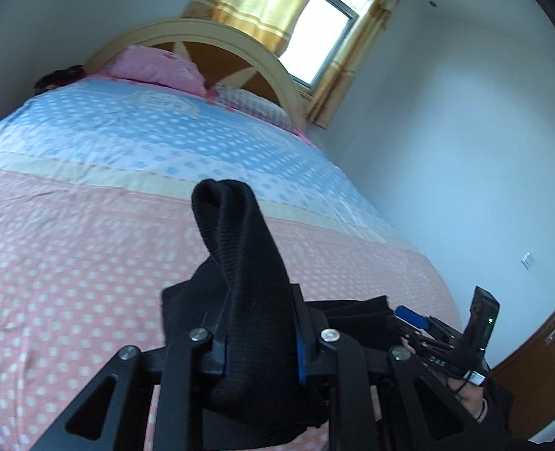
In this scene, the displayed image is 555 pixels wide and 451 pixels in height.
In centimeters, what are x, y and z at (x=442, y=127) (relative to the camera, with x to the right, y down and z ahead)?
(133.2, -79.0, 144.7)

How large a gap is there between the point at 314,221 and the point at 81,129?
0.660m

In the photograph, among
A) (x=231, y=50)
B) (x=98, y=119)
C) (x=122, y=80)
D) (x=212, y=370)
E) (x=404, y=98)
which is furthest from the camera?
(x=404, y=98)

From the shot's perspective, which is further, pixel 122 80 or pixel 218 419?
pixel 122 80

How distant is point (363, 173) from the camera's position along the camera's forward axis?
212.7 centimetres

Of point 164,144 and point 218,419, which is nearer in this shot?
point 218,419

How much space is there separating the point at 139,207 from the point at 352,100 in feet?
7.216

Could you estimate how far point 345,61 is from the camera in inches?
63.58

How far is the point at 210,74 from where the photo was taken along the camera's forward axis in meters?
1.411

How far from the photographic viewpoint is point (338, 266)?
0.490 m

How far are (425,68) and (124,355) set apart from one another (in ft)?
8.425

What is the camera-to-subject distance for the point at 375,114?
6.713ft

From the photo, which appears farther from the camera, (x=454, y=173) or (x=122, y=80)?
(x=454, y=173)

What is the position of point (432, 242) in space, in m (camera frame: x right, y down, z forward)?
(1.107, 0.114, 1.422)

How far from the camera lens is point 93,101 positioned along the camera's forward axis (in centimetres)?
55.9

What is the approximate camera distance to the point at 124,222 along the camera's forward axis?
0.971ft

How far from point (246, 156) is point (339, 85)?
1.535 m

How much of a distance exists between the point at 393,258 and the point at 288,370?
0.713 m

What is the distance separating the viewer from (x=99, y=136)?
0.420 m

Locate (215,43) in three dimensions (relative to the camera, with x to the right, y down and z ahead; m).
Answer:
(-0.412, -1.280, 1.263)

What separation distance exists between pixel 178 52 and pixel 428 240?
2198 mm

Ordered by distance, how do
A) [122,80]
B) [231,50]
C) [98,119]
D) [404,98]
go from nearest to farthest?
[98,119]
[122,80]
[231,50]
[404,98]

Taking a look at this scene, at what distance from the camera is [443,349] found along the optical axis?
0.648ft
